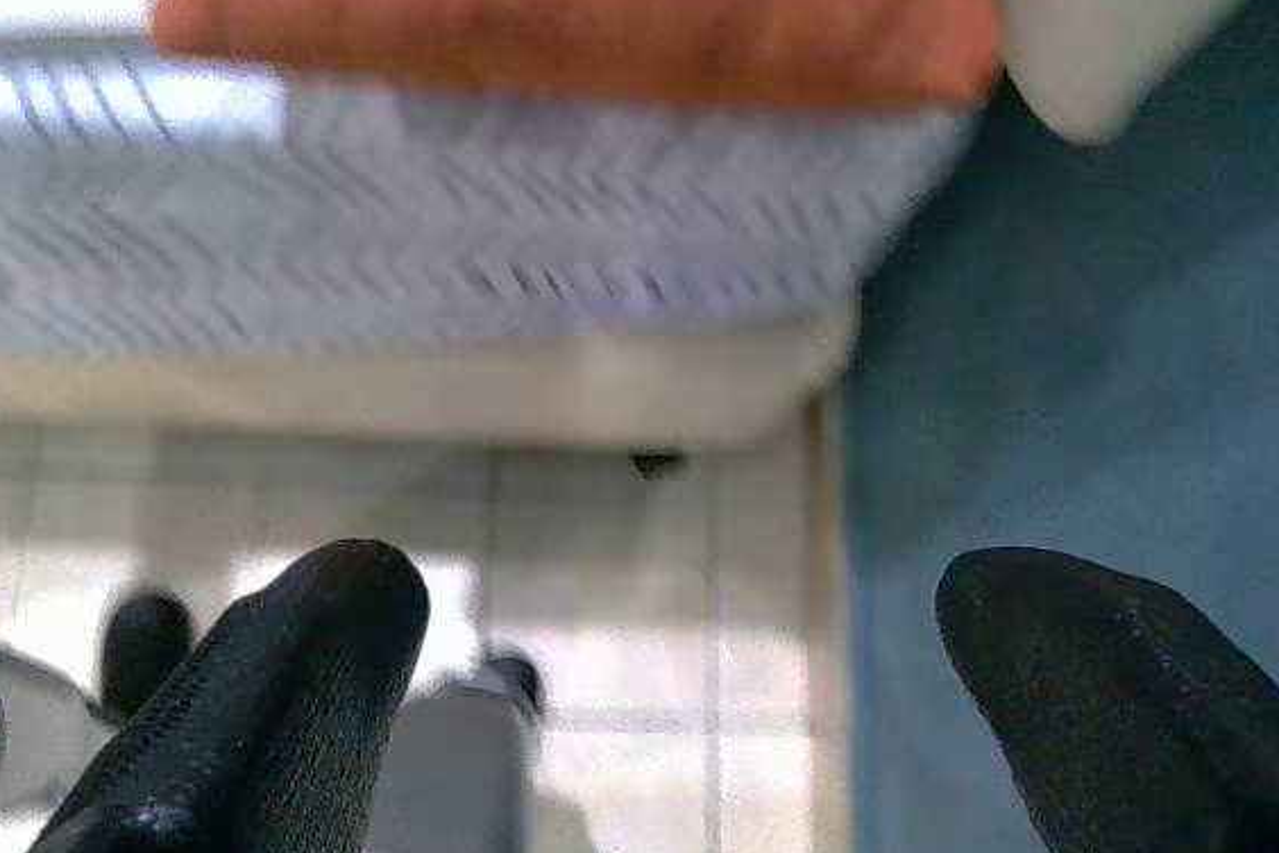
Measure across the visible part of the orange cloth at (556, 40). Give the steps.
Physical size ≈ 23.9 cm
Edge pixels: (157, 40), (998, 40)
Size in the image = 998 - 157 = 841 px
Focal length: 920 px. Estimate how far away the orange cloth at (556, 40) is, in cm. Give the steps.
Distance from the camera = focal length × physical size / size in the image = 920 × 23.9 / 841 = 26.1 cm
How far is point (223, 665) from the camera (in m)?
0.071
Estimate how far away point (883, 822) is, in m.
0.598
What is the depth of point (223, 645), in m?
0.075
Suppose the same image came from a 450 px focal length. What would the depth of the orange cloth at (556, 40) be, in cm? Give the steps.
Distance from the camera = focal length × physical size / size in the image = 450 × 23.9 / 841 = 12.8 cm
